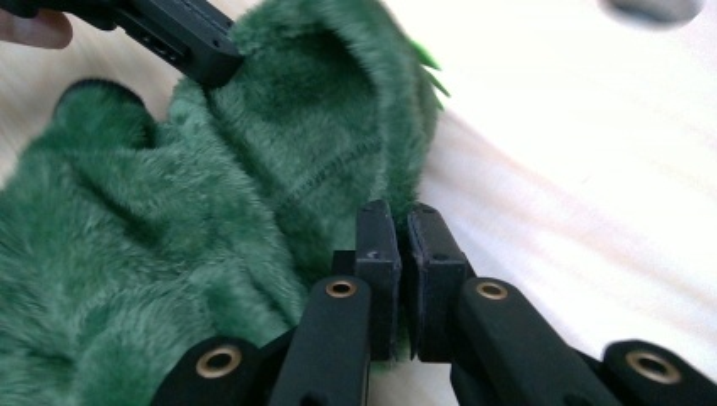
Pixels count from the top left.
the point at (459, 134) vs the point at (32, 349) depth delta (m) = 0.067
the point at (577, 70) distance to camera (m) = 0.184
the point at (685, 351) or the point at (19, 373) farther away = point at (685, 351)
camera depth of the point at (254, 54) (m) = 0.129
